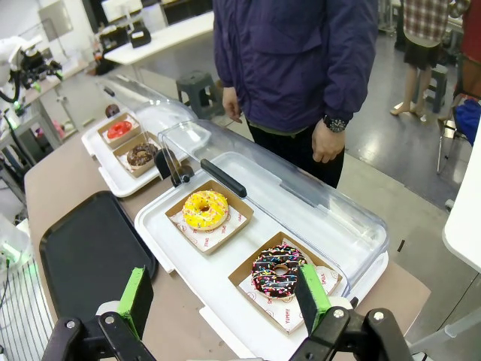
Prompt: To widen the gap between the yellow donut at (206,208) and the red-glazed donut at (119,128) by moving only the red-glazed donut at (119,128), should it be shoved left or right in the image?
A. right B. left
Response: B

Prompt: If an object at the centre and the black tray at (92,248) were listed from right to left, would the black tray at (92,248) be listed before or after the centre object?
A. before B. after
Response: B

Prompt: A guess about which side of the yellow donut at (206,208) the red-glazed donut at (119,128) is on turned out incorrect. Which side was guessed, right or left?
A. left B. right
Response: B

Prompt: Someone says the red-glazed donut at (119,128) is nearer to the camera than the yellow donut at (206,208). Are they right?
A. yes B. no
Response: B

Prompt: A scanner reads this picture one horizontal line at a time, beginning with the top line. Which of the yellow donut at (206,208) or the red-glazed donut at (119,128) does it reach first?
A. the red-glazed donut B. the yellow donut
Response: A

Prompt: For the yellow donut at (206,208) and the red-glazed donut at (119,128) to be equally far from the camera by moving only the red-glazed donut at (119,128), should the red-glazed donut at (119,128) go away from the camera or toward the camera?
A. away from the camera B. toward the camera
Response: B

